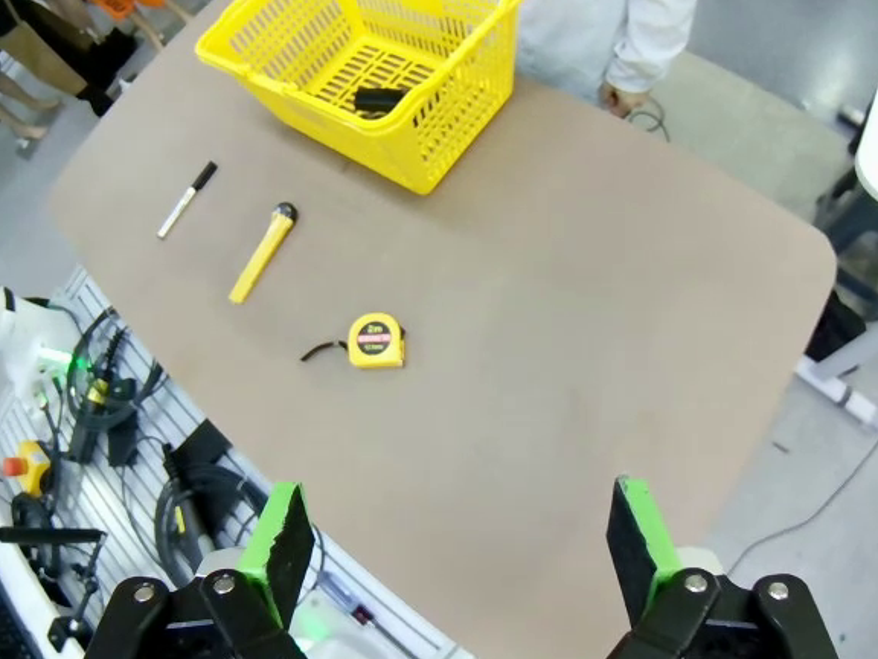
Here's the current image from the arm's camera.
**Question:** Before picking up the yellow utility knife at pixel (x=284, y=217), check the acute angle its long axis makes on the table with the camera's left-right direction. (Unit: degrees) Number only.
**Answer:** 59

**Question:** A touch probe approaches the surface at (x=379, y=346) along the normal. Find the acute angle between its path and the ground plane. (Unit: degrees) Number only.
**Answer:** 88

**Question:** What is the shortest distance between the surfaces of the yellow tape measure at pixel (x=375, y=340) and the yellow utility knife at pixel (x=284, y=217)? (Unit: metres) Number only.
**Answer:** 0.134

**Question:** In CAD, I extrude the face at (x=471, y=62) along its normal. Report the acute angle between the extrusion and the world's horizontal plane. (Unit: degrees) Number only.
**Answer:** 16

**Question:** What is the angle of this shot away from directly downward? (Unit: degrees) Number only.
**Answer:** 22

